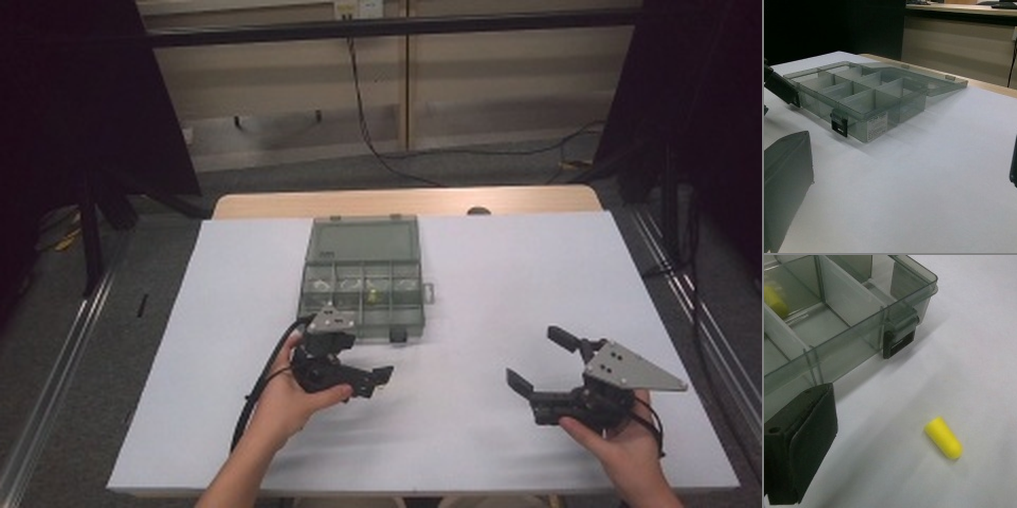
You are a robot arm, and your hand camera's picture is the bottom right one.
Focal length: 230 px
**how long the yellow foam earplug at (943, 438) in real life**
2.6 centimeters.

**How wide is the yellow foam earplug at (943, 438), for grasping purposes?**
1.2 centimeters.

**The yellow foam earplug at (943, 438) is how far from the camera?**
12.9 centimeters.

